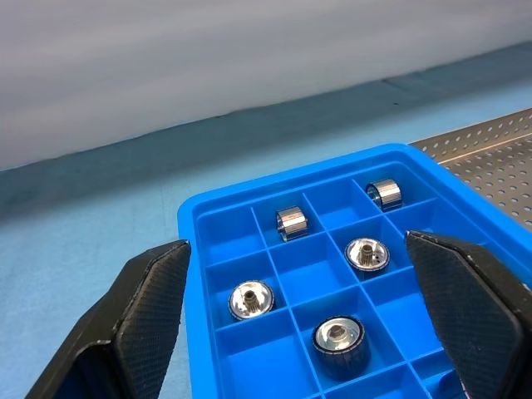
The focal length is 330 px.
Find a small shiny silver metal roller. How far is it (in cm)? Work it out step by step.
Pixel: (383, 191)
Endpoints: (372, 199), (399, 190)
Apparent size = sqrt((399 - 372)**2 + (199 - 190)**2) = 28 px
Physical size ~ 2.8 cm
Distance from the camera = focal length * physical size / apparent size = 330 * 2.8 / 28 = 33.0 cm
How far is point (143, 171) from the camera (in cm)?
46.2
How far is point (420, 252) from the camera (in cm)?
9.8
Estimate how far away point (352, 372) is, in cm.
21.9
